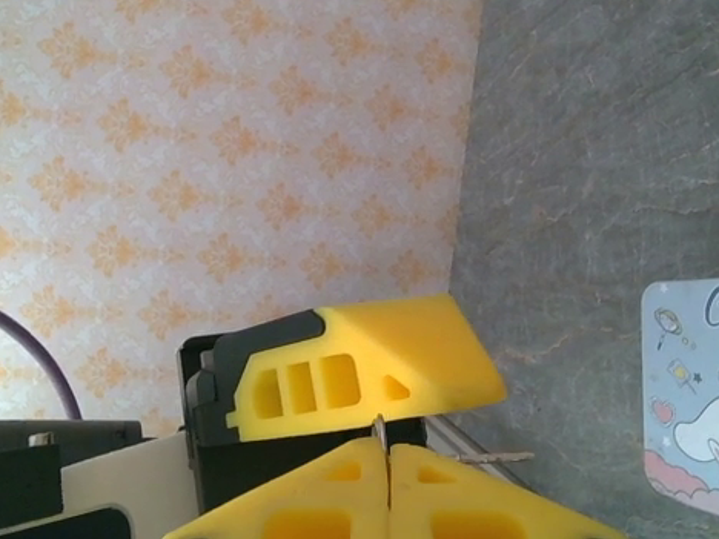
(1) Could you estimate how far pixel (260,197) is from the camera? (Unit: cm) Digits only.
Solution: 73.7
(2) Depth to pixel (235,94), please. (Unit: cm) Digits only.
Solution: 70.9
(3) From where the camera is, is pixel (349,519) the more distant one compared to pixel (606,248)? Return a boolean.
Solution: false
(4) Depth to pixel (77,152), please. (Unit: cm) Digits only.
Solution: 66.7
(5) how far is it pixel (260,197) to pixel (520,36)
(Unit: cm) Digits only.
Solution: 35.6
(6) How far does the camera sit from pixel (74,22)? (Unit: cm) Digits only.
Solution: 64.6
